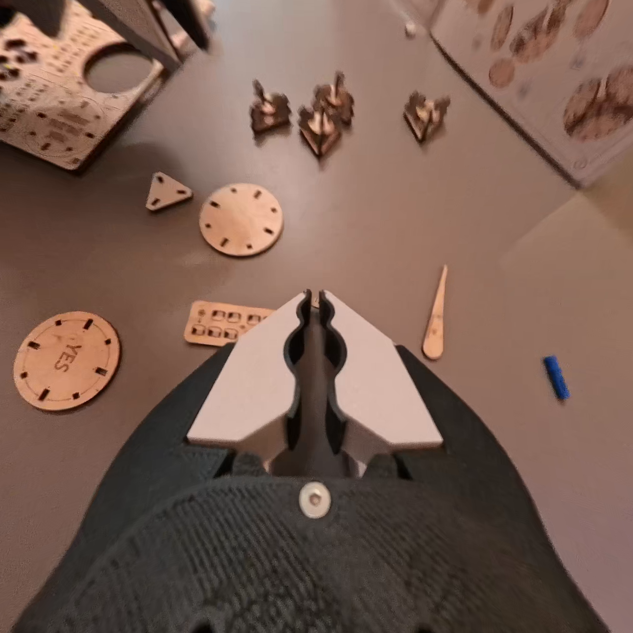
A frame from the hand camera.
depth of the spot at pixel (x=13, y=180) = 17 centimetres
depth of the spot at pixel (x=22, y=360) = 14 centimetres
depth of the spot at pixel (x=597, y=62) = 16 centimetres
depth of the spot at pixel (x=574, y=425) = 15 centimetres
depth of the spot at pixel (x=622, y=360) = 16 centimetres
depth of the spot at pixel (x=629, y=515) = 14 centimetres
